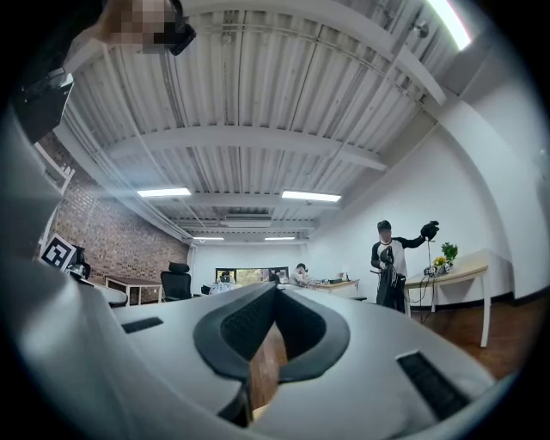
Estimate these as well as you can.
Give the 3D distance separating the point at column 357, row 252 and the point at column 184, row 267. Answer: It's about 3.541 m.
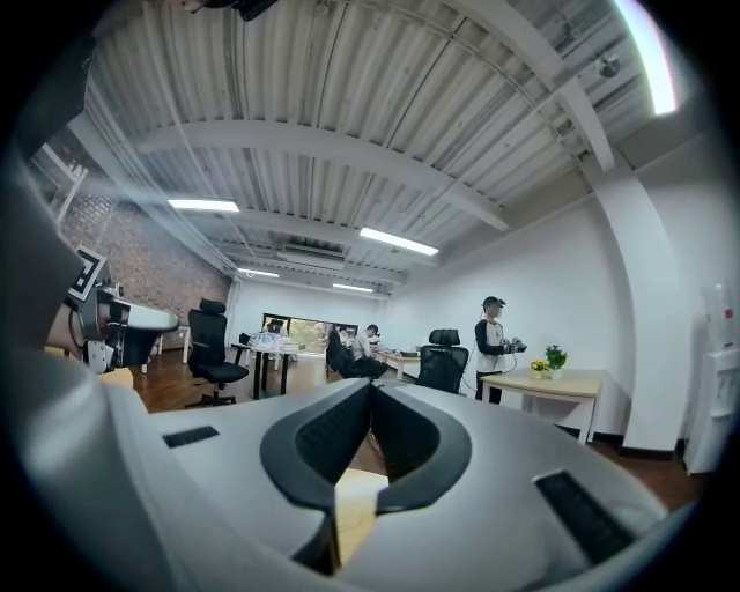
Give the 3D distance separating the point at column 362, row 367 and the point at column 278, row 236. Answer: It's about 3.172 m.
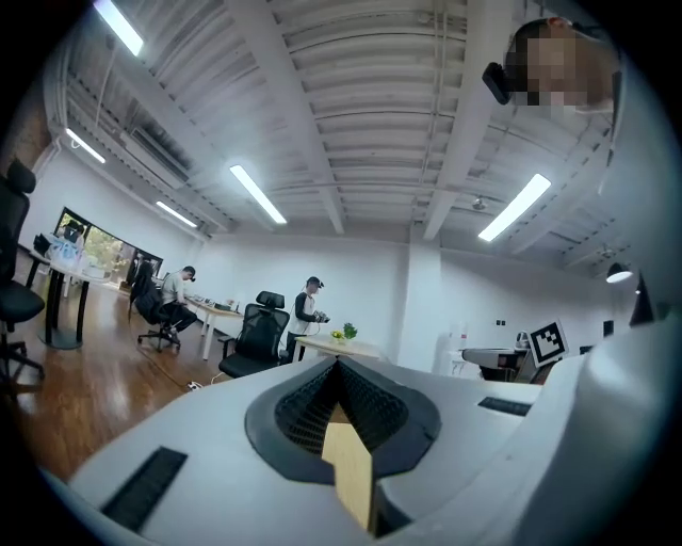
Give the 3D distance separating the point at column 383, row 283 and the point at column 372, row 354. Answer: It's about 1.274 m.
